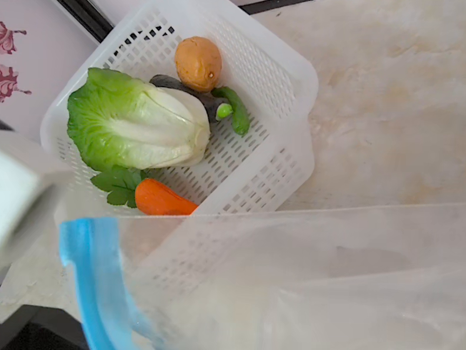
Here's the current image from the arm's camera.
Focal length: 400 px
1. Can you tell how far the carrot at (158, 202) is from the camera, in mm? Digits only.
431
2. Do you know how wide the cabbage at (135, 126) is, in mm? Digits only.
92
3. How far does the cabbage at (135, 126) extend at its longest, in mm? Digits only.
158
4. Now determine: the white basket at (256, 167) or the cabbage at (135, 126), which is farther from the camera?
cabbage
5. i need the depth for the potato at (197, 55)
[mm] Digits only.
461
